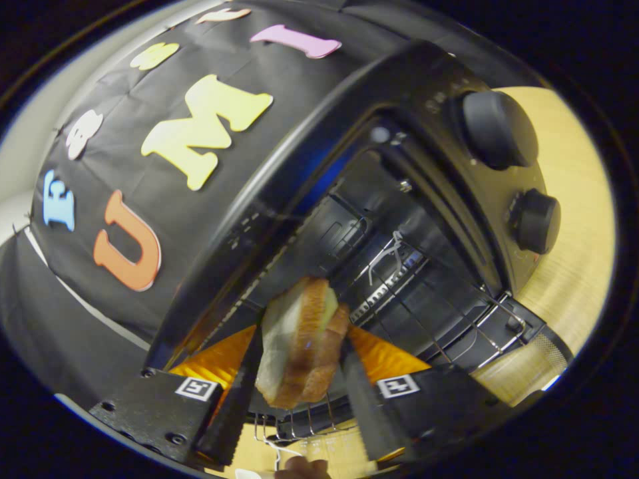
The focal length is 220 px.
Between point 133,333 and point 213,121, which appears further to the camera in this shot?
point 133,333

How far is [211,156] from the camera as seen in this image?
44.7cm

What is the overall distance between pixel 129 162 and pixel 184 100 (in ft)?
0.899

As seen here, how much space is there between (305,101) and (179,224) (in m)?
0.472

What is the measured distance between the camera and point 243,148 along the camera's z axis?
1.469 ft

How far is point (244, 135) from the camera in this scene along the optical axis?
1.447 ft

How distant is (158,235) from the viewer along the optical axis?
469mm

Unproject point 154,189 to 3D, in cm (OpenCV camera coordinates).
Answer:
(-43.8, -16.1, 44.9)

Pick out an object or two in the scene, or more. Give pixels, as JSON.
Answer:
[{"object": "table", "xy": [574, 265]}, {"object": "sandwich", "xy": [301, 339]}, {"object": "open toaster oven", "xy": [400, 219]}]

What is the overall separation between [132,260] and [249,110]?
1.925 feet

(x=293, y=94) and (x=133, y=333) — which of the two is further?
(x=133, y=333)

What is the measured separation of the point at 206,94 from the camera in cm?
41.4

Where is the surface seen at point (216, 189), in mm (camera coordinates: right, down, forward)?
(-240, -138, 464)

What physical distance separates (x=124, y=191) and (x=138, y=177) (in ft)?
0.244

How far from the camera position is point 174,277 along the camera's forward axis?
1.617ft

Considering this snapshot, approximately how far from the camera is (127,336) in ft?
1.655

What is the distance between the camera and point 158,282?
491mm

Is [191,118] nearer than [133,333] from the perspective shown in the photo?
Yes
